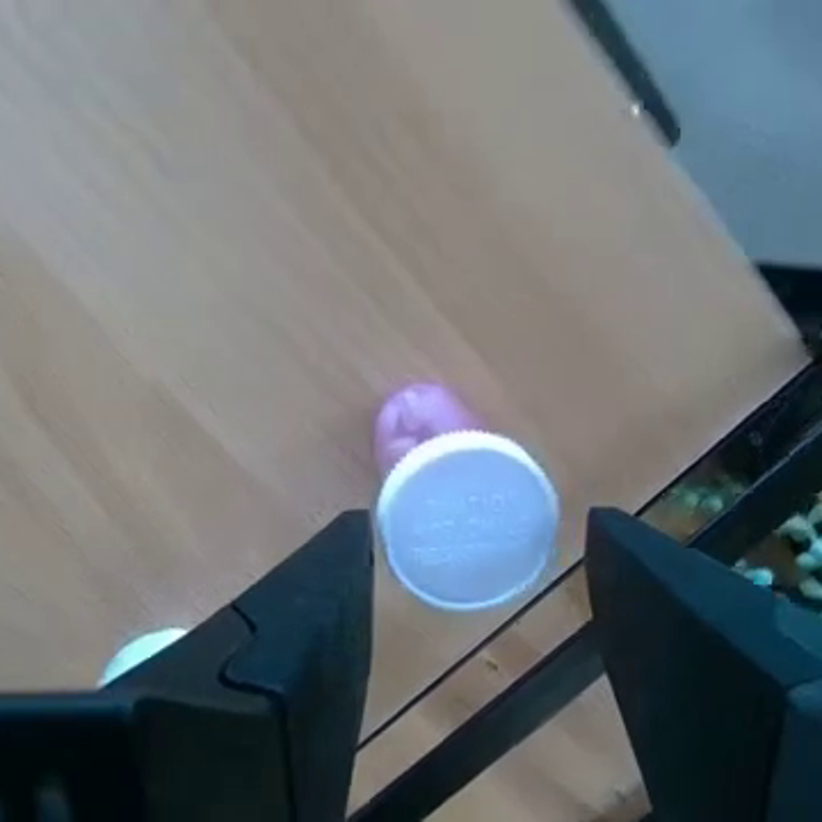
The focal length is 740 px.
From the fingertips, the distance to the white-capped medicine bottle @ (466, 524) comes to 0.007 m.
